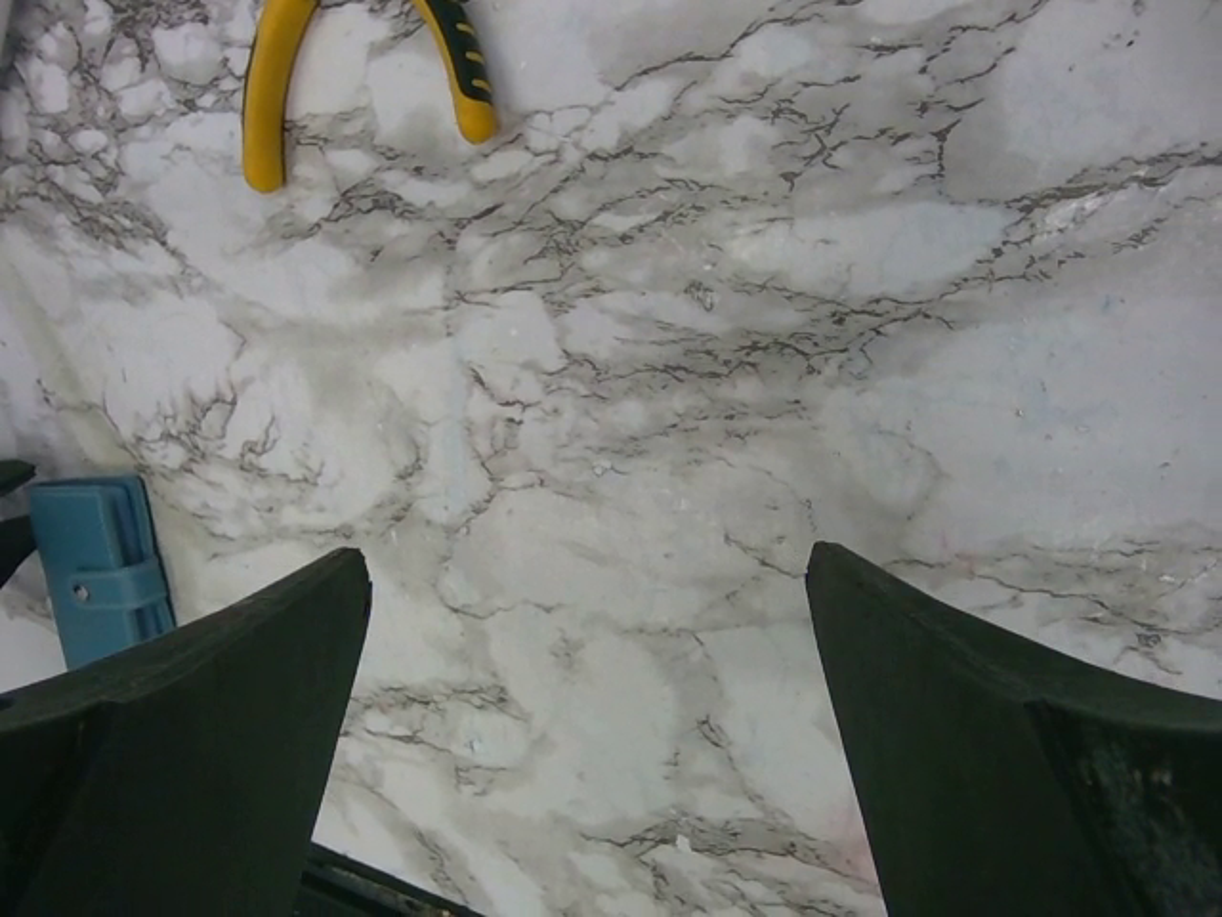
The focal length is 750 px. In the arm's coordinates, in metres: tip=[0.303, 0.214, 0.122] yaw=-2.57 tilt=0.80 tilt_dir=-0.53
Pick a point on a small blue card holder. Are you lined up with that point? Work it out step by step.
Small blue card holder: pixel (96, 539)
Where the gripper would land if lowered straight down: (736, 470)
Error right in the image ≈ -0.317 m
Error up in the image ≈ -0.053 m
Image right, in the arm's axes = (cos(yaw), sin(yaw)) = (cos(-2.57), sin(-2.57)) = (-0.841, -0.541)
Image up, in the arm's axes = (-sin(yaw), cos(yaw)) = (0.541, -0.841)
Move = error right * image right + error up * image up = -0.317 * (-0.841, -0.541) + (-0.053) * (0.541, -0.841) = (0.238, 0.216) m
Target = tip + move = (0.303, 0.214) + (0.238, 0.216) = (0.541, 0.430) m
Distance to move = sqrt(0.238^2 + 0.216^2) = 0.321 m
Lined up (within 0.02 m)? 0.321 >= 0.02, so no
